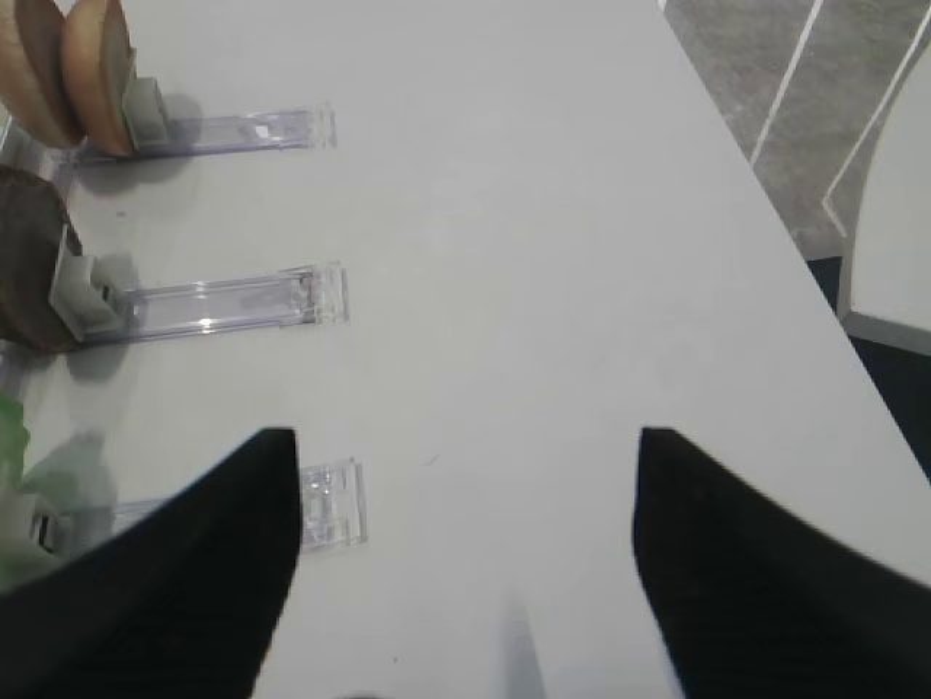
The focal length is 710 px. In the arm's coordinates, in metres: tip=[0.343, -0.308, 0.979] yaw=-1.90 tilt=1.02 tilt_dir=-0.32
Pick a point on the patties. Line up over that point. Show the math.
Patties: pixel (31, 257)
Where the gripper would land: (464, 697)
Error right in the image ≈ -0.207 m
Error up in the image ≈ 0.176 m
Image right, in the arm's axes = (cos(yaw), sin(yaw)) = (cos(-1.90), sin(-1.90)) = (-0.323, -0.946)
Image up, in the arm's axes = (-sin(yaw), cos(yaw)) = (0.946, -0.323)
Move = error right × image right + error up × image up = -0.207 × (-0.323, -0.946) + 0.176 × (0.946, -0.323) = (0.233, 0.139) m
Target = tip + move = (0.343, -0.308) + (0.233, 0.139) = (0.576, -0.169) m
Length of the move = √(0.233² + 0.139²) = 0.271 m
Lined up already (within 0.02 m)? 0.271 ≥ 0.02, so no
